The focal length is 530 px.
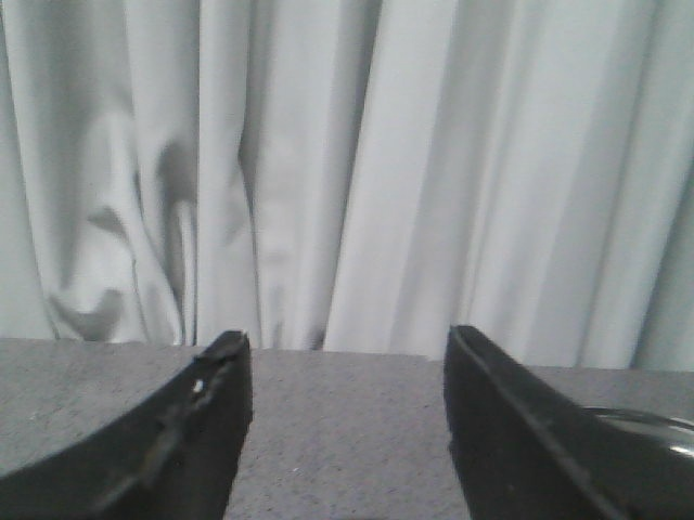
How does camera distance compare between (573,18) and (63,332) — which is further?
(63,332)

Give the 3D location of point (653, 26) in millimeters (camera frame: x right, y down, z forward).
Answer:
(324, -225, 573)

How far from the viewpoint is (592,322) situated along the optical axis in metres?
0.683

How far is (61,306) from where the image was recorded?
0.598 meters

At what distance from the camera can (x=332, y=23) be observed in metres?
0.524

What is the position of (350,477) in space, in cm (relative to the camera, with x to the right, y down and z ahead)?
(0.3, 20.6, 46.5)

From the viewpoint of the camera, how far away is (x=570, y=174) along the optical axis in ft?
1.910

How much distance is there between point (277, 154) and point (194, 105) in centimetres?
9.9

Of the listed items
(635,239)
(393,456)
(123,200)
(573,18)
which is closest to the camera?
(393,456)

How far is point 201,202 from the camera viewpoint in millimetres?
575

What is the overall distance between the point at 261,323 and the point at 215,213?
6.11 inches

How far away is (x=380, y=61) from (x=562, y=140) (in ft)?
0.694

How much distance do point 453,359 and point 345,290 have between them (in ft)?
1.725

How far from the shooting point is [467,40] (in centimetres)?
54.9

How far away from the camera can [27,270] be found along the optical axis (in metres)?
0.582

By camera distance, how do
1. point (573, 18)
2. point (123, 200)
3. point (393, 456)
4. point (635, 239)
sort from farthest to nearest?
point (635, 239), point (123, 200), point (573, 18), point (393, 456)

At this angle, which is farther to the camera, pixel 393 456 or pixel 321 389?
pixel 321 389

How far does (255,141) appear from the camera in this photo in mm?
602

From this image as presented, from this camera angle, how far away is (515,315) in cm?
65.5

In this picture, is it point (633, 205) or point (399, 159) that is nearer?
point (399, 159)

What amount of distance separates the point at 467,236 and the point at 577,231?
121mm

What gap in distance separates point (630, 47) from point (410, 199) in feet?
0.877

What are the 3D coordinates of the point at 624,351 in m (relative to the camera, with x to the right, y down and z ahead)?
(0.352, 0.144, 0.687)
